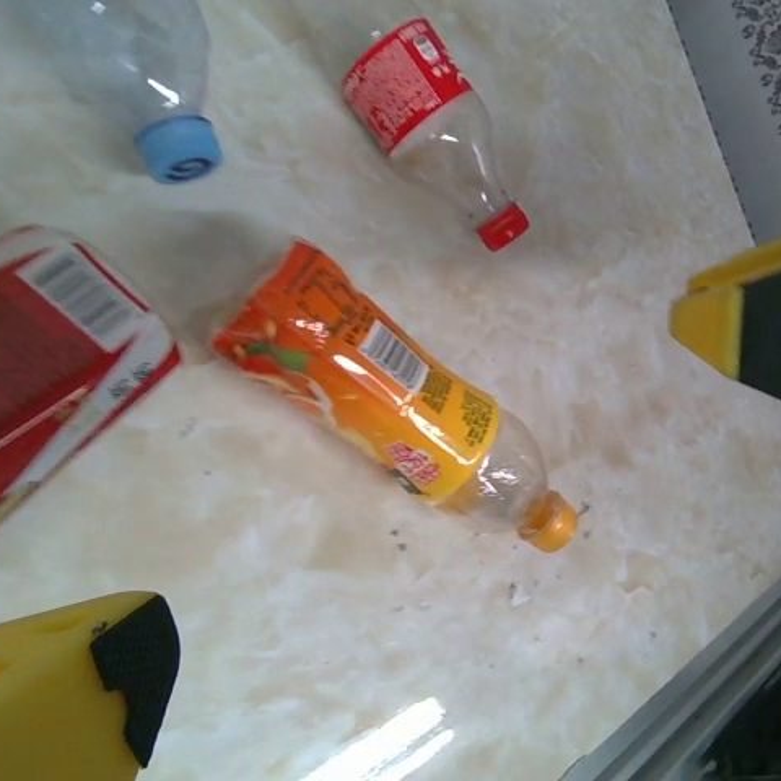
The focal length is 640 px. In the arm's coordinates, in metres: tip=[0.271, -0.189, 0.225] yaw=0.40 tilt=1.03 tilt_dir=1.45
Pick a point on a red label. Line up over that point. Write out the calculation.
Red label: pixel (51, 366)
Where the gripper would land: (143, 640)
Offset right in the picture ≈ -0.056 m
Offset up in the picture ≈ 0.076 m
Picture right, in the arm's axes = (cos(yaw), sin(yaw)) = (cos(0.40), sin(0.40)) = (0.921, 0.389)
Picture up, in the arm's axes = (-sin(yaw), cos(yaw)) = (-0.389, 0.921)
Move = offset right × picture right + offset up × picture up = -0.056 × (0.921, 0.389) + 0.076 × (-0.389, 0.921) = (-0.081, 0.048) m
New position = tip + move = (0.271, -0.189) + (-0.081, 0.048) = (0.190, -0.141) m
Distance to move = √((-0.081)² + 0.048²) = 0.094 m
Lined up before moving (within 0.02 m)? 0.094 ≥ 0.02, so no
